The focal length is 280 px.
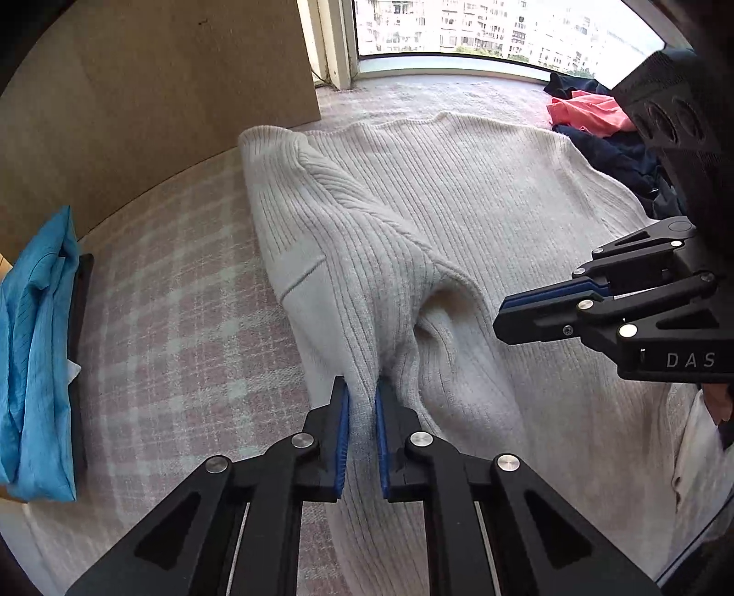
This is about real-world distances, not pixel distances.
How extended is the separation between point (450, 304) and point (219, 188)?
0.641 feet

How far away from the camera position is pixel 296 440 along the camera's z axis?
75 millimetres

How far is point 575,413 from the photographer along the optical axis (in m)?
0.11

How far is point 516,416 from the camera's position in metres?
0.12

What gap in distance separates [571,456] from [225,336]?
0.20 metres

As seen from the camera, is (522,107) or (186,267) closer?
(186,267)

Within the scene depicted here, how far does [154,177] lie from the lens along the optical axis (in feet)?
0.76

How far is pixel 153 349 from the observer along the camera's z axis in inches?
5.65

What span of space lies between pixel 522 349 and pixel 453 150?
0.16 meters

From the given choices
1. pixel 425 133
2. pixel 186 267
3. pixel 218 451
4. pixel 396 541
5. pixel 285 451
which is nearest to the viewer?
pixel 285 451

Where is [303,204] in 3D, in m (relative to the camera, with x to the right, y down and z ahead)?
(-0.034, -0.059, 0.148)

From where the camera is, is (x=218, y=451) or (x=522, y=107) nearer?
(x=218, y=451)

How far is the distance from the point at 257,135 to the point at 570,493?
31.4 centimetres

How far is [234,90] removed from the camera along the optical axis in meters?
0.20

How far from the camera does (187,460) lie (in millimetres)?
117

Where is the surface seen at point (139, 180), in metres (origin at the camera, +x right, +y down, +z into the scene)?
(-0.267, -0.155, 0.229)

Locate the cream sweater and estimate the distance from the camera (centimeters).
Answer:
[459,197], 17.0 centimeters

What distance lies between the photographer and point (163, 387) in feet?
0.44
